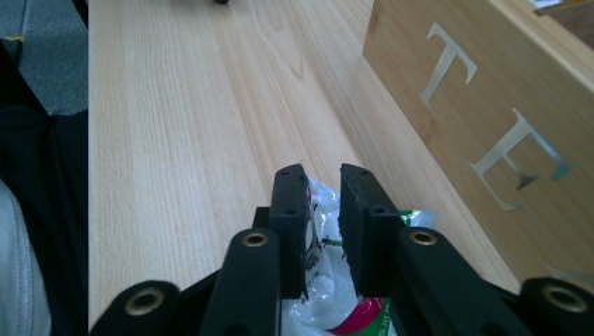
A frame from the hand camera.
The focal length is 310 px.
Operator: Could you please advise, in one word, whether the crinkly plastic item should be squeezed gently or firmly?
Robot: Gently
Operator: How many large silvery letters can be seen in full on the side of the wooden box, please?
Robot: Two letters
Operator: What's the range from the camera to the spot at pixel (39, 172) in inches?
Robot: Maybe 8.6 inches.
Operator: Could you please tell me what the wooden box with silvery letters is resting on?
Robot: On the light wooden table
Operator: Could you estimate how far the crinkled white plastic packet at (325, 308) is from the camera in inches?
Robot: Approximately 4.6 inches.
Operator: I'd like the distance from the camera to the spot at pixel (238, 196). Measure in inches.
Robot: Depth: 5.8 inches.
Operator: If you measured straight from the crinkled white plastic packet at (325, 308) to the spot at pixel (292, 256) with a ruler, what would you get in inches?
Robot: Best guess: 2.2 inches.
